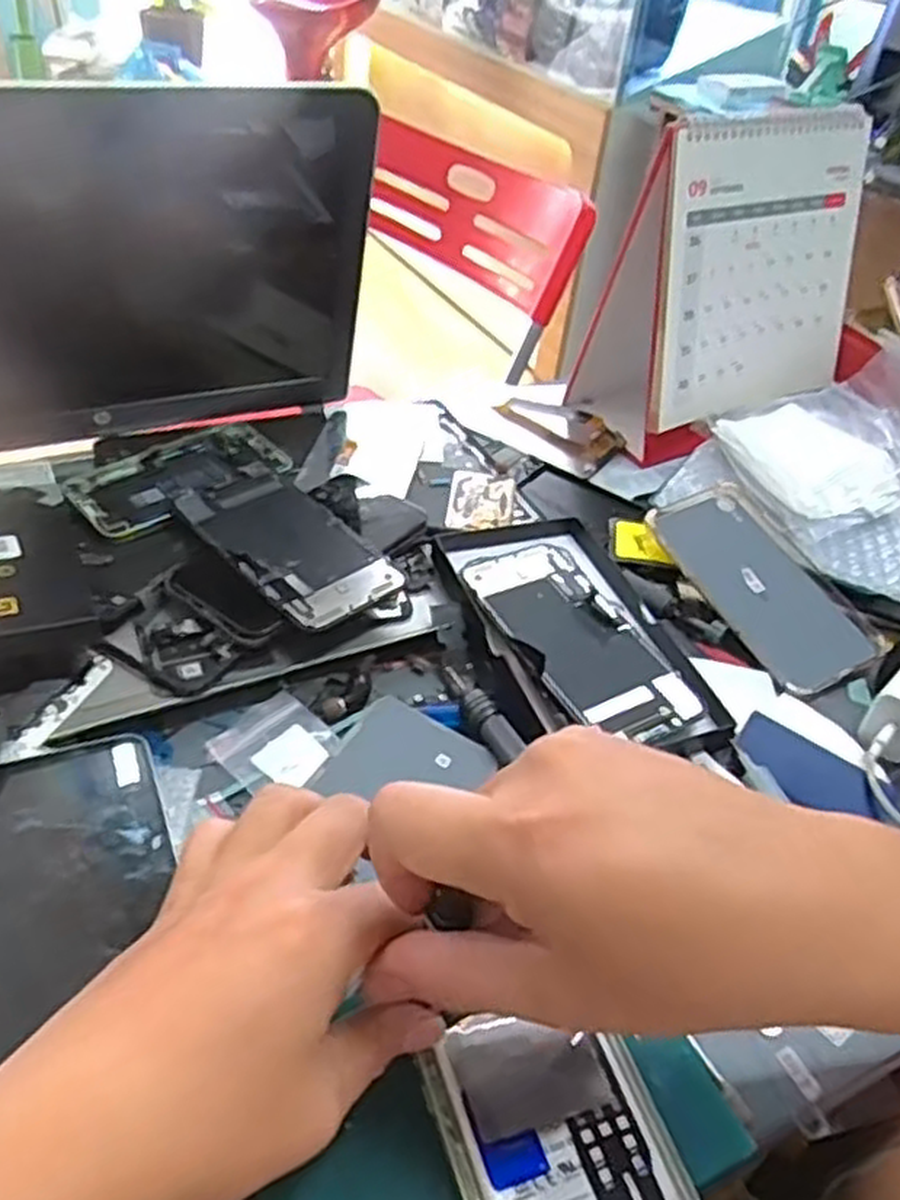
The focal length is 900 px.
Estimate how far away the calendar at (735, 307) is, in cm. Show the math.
Edges: (802, 107), (669, 459)
Actual size ≈ 27.8 cm
Apparent size = √((802 - 669)² + (459 - 107)²) = 376 px
Distance from the camera = focal length · actual size / apparent size = 900 · 27.8 / 376 = 66.5 cm
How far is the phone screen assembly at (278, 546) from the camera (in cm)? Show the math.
Edges: (187, 491), (335, 625)
Actual size ≈ 11.4 cm
Apparent size = √((335 - 187)² + (625 - 491)²) = 200 px
Distance from the camera = focal length · actual size / apparent size = 900 · 11.4 / 200 = 51.3 cm
